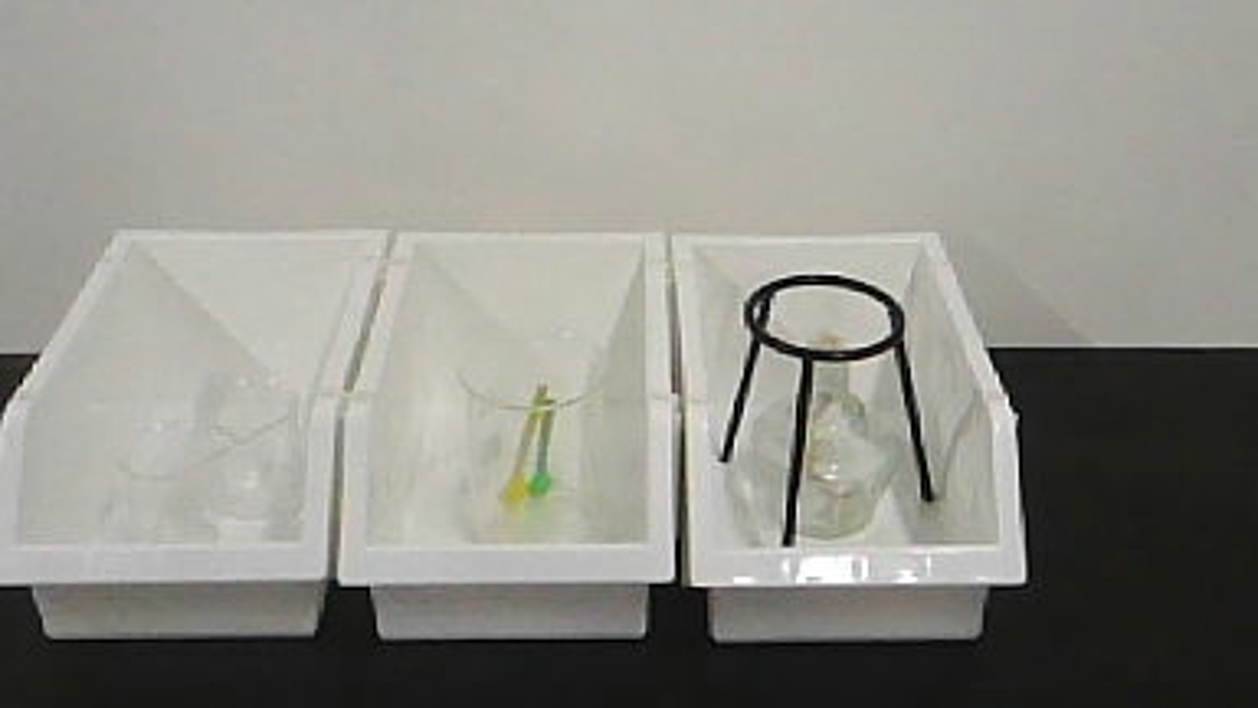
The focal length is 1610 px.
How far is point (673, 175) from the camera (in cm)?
97.5
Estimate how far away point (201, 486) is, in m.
0.86
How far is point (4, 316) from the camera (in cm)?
101.7
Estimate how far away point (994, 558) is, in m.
0.74
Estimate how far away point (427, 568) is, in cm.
73.9
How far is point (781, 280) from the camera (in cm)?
91.8
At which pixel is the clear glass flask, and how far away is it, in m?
(840, 434), 0.850 m
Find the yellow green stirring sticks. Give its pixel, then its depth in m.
(532, 476), 0.858 m
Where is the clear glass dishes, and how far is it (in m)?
(230, 470), 0.877 m
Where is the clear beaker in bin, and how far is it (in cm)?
(525, 476), 85.9 cm
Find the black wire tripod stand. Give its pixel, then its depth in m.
(758, 332), 0.933 m
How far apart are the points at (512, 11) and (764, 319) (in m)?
0.23
